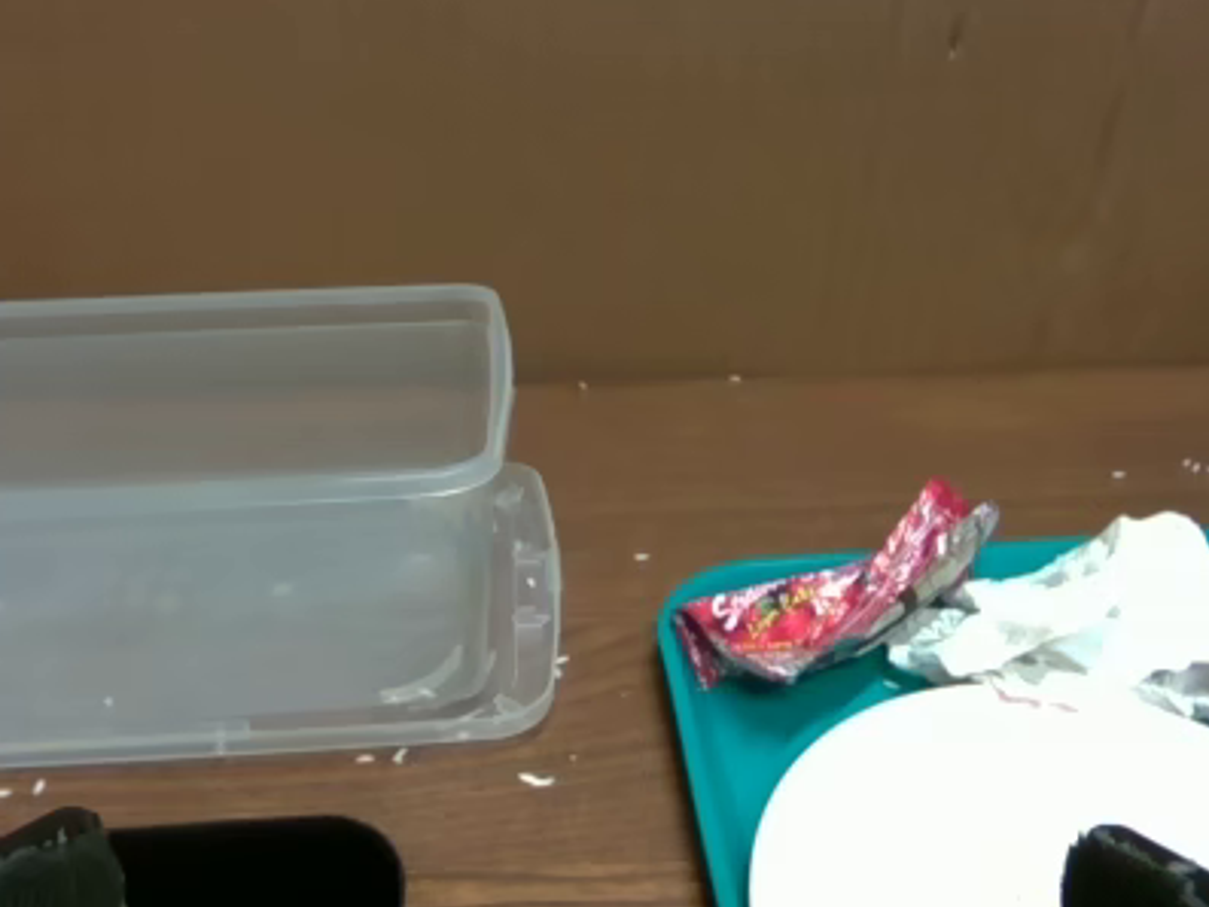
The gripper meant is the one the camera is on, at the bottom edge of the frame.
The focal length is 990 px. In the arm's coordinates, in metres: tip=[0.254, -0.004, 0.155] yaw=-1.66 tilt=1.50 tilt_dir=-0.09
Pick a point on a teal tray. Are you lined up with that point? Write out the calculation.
Teal tray: at (750, 725)
Spot straight below the gripper: below the image
Gap right in the image ≈ 0.056 m
Gap up in the image ≈ 0.197 m
Image right, in the arm's axes = (cos(yaw), sin(yaw)) = (cos(-1.66), sin(-1.66)) = (-0.089, -0.996)
Image up, in the arm's axes = (-sin(yaw), cos(yaw)) = (0.996, -0.089)
Move = gap right × image right + gap up × image up = 0.056 × (-0.089, -0.996) + 0.197 × (0.996, -0.089) = (0.191, -0.073) m
New position = tip + move = (0.254, -0.004) + (0.191, -0.073) = (0.445, -0.077) m
Distance to move = √(0.191² + (-0.073)²) = 0.204 m
Lined up (within 0.02 m)? 0.204 ≥ 0.02, so no
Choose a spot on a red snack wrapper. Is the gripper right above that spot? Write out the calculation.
Red snack wrapper: at (768, 631)
Spot straight below the gripper: below the image
Gap right in the image ≈ 0.065 m
Gap up in the image ≈ 0.229 m
Image right, in the arm's axes = (cos(yaw), sin(yaw)) = (cos(-1.66), sin(-1.66)) = (-0.089, -0.996)
Image up, in the arm's axes = (-sin(yaw), cos(yaw)) = (0.996, -0.089)
Move = gap right × image right + gap up × image up = 0.065 × (-0.089, -0.996) + 0.229 × (0.996, -0.089) = (0.222, -0.085) m
New position = tip + move = (0.254, -0.004) + (0.222, -0.085) = (0.476, -0.089) m
Distance to move = √(0.222² + (-0.085)²) = 0.238 m
Lined up (within 0.02 m)? 0.238 ≥ 0.02, so no
